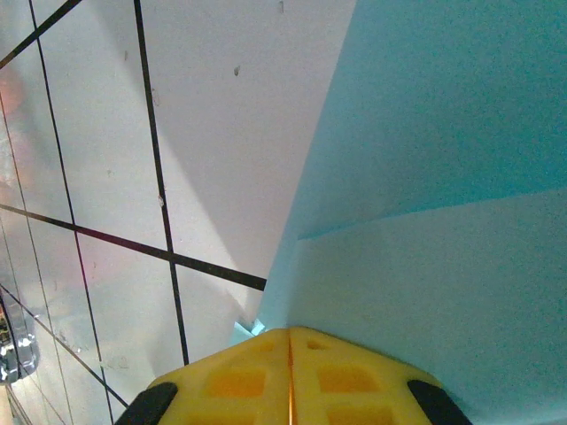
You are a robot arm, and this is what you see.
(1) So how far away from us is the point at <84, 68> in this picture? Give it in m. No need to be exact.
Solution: 0.15 m
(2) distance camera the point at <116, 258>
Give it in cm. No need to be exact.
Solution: 16 cm
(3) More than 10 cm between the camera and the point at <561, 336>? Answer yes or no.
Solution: no
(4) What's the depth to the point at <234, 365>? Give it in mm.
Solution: 70 mm
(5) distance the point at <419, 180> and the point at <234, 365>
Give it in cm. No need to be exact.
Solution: 5 cm
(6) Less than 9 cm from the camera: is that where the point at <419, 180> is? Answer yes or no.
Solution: yes
